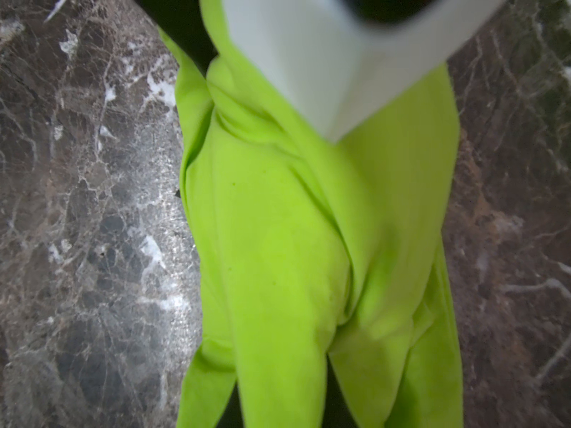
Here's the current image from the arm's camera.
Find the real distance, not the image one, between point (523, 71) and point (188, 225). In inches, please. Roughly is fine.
Somewhere around 9 in.

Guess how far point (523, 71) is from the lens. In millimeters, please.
The camera is 150 mm from point (523, 71).

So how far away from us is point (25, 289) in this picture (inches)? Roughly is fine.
Point (25, 289) sits about 5 in away.

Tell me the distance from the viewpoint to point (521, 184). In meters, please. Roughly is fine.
0.14 m from the camera.

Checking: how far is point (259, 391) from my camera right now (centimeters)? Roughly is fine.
Close to 6 cm.

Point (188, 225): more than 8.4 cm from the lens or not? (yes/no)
yes

